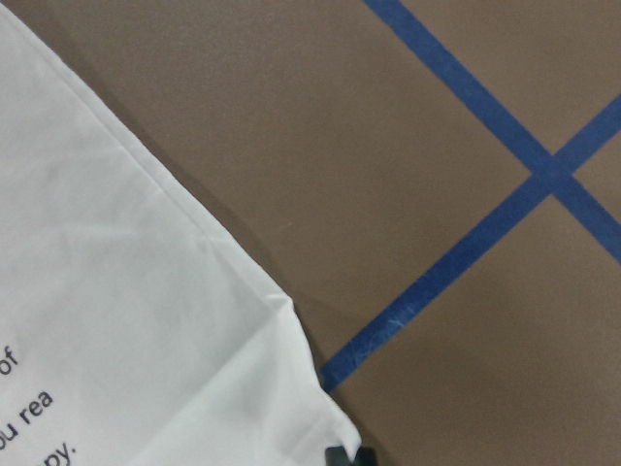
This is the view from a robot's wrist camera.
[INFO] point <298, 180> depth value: 7.2 inches
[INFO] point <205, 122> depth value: 7.4 inches
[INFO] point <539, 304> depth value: 6.8 inches
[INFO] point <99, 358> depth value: 7.5 inches
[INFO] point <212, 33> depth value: 7.4 inches
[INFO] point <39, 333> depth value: 7.6 inches
